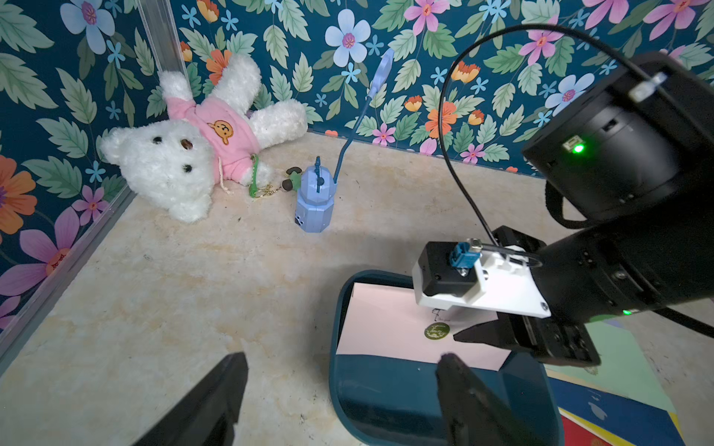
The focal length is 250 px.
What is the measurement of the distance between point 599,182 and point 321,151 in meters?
0.49

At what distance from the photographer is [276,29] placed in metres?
0.48

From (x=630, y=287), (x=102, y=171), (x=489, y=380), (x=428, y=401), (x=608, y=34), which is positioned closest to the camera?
(x=489, y=380)

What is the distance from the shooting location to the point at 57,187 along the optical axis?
0.34m

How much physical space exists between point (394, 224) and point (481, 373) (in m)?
0.39

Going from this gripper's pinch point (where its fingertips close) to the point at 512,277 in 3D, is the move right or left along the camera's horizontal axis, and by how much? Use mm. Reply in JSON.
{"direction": "right", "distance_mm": 123}

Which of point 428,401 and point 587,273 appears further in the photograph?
point 428,401

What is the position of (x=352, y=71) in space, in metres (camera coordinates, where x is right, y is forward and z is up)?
(0.014, 0.534, 0.306)

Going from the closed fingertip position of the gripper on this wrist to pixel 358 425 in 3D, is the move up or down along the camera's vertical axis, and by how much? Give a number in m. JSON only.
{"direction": "down", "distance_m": 0.150}

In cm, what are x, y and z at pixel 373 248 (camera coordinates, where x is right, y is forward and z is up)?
(4.7, 42.2, -3.8)

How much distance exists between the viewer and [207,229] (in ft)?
1.27

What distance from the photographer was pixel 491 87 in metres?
0.55

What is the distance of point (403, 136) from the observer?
63.4cm

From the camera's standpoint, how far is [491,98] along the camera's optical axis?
56.6 cm

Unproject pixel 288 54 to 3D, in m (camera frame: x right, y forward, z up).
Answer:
(-0.119, 0.513, 0.326)

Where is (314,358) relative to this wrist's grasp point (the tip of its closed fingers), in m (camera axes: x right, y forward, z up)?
(-0.038, 0.210, -0.104)

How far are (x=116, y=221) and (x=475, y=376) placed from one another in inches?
19.05

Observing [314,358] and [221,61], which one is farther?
[221,61]

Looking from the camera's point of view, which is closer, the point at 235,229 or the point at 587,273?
the point at 587,273

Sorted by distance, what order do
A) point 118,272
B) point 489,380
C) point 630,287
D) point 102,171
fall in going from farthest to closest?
point 102,171 → point 118,272 → point 630,287 → point 489,380

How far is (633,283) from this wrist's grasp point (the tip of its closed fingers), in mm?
165

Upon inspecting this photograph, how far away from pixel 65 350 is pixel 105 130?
1.044 feet

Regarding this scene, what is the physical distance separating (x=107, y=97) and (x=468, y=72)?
0.67 metres

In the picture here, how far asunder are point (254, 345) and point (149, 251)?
198 millimetres

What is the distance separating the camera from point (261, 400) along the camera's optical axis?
0.885ft

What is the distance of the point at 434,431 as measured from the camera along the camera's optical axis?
27.8 centimetres

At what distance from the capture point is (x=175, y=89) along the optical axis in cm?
39.9
